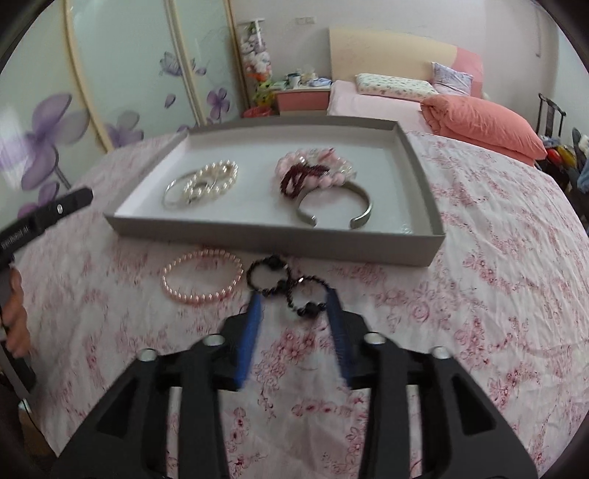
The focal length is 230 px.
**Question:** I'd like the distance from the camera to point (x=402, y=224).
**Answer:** Around 178 millimeters

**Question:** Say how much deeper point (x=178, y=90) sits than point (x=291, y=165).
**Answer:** Around 880 millimeters

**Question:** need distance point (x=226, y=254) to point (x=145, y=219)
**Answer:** Around 83 millimeters

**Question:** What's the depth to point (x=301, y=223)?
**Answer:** Around 189 millimeters

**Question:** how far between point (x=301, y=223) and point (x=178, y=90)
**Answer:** Around 1546 millimeters

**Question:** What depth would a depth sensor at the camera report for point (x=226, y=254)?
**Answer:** Around 175 millimeters

